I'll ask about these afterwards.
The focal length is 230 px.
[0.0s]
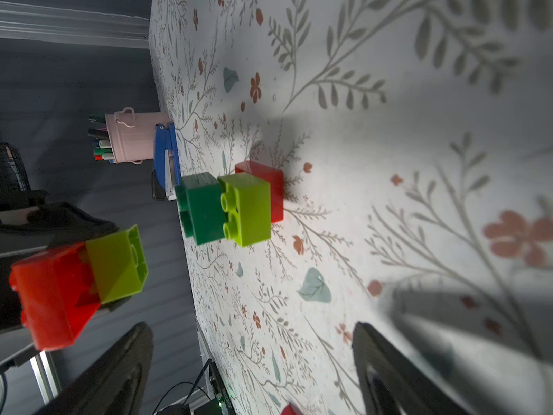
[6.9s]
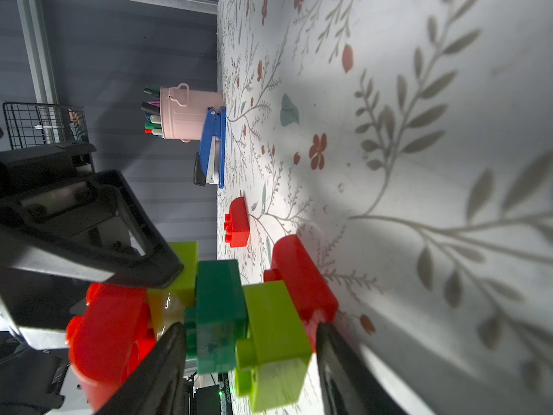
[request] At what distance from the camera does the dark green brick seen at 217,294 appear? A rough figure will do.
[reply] 4 inches
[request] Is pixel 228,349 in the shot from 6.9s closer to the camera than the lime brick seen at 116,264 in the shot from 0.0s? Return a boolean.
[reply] true
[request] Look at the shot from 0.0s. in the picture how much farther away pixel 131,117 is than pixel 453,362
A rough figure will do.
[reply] 14 inches
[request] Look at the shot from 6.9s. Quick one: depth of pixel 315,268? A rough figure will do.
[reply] 4 inches
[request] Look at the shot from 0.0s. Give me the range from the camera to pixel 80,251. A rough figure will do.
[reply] 4 inches
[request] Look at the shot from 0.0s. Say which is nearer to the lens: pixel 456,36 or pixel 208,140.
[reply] pixel 456,36
